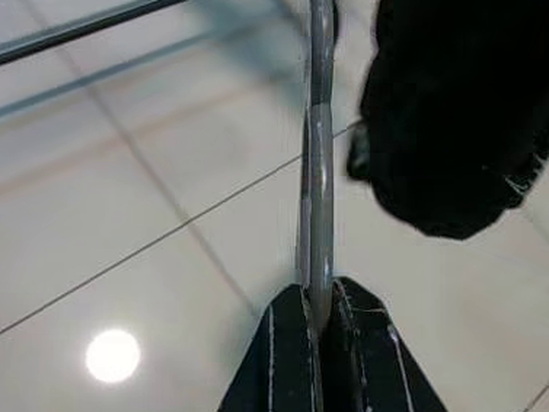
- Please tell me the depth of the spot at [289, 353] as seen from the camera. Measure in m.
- I'd say 0.077 m.
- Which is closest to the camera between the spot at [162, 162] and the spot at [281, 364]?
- The spot at [281, 364] is closest.
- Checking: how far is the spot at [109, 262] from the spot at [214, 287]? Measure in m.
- 0.160 m
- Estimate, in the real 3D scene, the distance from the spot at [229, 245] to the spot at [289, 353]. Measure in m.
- Close to 0.860 m.
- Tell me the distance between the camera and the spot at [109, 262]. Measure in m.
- 0.861 m or so.
